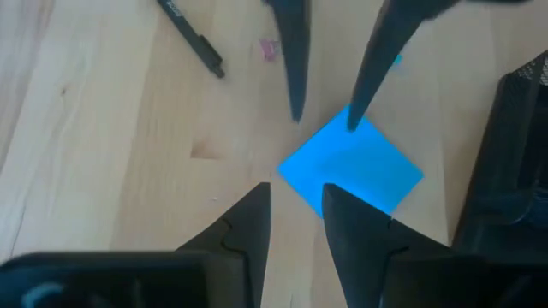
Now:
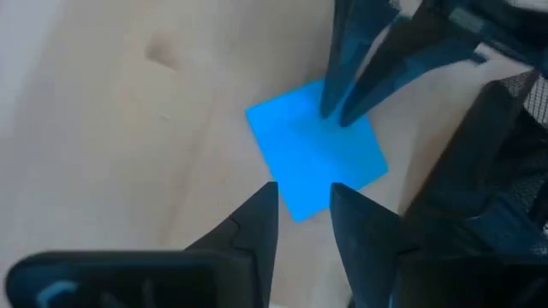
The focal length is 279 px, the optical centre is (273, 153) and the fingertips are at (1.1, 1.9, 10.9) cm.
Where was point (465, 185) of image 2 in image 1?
[505, 186]
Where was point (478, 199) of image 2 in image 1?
[519, 199]
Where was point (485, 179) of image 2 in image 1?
[522, 176]
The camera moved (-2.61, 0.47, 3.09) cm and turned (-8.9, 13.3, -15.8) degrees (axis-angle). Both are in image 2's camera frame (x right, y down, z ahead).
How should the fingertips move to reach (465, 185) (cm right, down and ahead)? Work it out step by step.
In image 1: (505, 186)
Lens distortion: small
Without the rotation = (505, 186) rotated by (8.9, -13.3, 15.8) degrees = (400, 186)
Disparity in x = 400 - 465 = -65 px
Pixels from centre = 400 - 273 = 127 px
Depth = (focal length × move right - pixels from centre × move ahead) / disparity = (279 × (-2.61) - 127 × 3.09) / (-65) = (-728.19 - 392.43) / (-65) = -1120.62 / (-65) = 17.2 cm
Right of the camera ≈ 12.0 cm
Down from the camera ≈ 2.0 cm
From the fingertips = (right, down, depth) - fingertips = (12.0, 2.0, 17.2) - (1.1, 1.9, 10.9) = (10.9, 0.1, 6.3) cm
Would closing now pinch that exact spot? no
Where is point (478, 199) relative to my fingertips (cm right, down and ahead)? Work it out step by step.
In image 1: (519, 199)
Lens distortion: small
Without the rotation = (519, 199) rotated by (8.9, -13.3, 15.8) degrees = (406, 198)
Disparity in x = 406 - 478 = -72 px
Pixels from centre = 406 - 273 = 133 px
Depth = (focal length × move right - pixels from centre × move ahead) / disparity = (279 × (-2.61) - 133 × 3.09) / (-72) = (-728.19 - 410.97) / (-72) = -1139.16 / (-72) = 15.8 cm
Right of the camera = (x - centre x) × depth / focal length = (478 - 273) × 15.8 / 279 = 11.6 cm
Down from the camera = (y - centre y) × depth / focal length = (199 - 153) × 15.8 / 279 = 2.6 cm
From the fingertips = (right, down, depth) - fingertips = (11.6, 2.6, 15.8) - (1.1, 1.9, 10.9) = (10.5, 0.7, 4.9) cm
Would closing now pinch that exact spot? no
